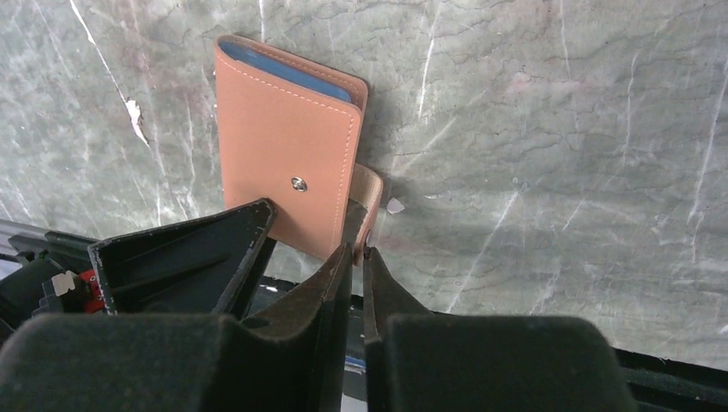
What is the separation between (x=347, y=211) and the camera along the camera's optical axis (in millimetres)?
199

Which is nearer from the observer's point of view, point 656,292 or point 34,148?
point 656,292

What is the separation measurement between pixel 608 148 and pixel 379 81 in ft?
0.294

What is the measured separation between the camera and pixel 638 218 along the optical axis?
0.141 metres

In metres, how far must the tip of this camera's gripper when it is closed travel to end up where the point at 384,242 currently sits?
0.057

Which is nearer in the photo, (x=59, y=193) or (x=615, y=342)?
(x=615, y=342)

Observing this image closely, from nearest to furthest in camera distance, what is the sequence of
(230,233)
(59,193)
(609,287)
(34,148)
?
(609,287), (230,233), (34,148), (59,193)

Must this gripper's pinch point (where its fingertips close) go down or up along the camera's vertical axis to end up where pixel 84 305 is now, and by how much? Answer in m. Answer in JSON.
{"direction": "down", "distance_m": 0.026}

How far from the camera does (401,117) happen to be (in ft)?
0.520

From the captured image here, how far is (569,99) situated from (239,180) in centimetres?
16.0

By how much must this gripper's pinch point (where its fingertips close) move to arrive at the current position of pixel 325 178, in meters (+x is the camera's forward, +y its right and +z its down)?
(0.022, -0.015, -0.031)

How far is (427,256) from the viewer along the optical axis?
19.6cm

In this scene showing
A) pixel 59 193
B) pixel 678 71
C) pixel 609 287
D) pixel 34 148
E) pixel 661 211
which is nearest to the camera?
pixel 678 71

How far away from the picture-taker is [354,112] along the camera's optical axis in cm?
14.4

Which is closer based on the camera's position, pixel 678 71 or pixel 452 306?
pixel 678 71

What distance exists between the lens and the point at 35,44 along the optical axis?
0.234m

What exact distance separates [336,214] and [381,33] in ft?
0.277

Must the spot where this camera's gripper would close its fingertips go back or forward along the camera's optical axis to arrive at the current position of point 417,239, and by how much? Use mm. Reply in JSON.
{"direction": "forward", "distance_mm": 44}

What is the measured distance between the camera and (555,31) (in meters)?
0.119

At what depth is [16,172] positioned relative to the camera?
0.355 meters

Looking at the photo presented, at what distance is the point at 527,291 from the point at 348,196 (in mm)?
101

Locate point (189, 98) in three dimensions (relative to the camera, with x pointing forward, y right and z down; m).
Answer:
(0.204, -0.100, -0.058)

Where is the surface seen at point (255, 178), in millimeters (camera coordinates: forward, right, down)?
(194, -60, -14)

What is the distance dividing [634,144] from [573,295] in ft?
0.254

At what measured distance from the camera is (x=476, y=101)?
0.467ft

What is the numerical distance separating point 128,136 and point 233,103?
130 millimetres

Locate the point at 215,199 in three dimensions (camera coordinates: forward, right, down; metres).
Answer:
(0.247, -0.103, -0.003)
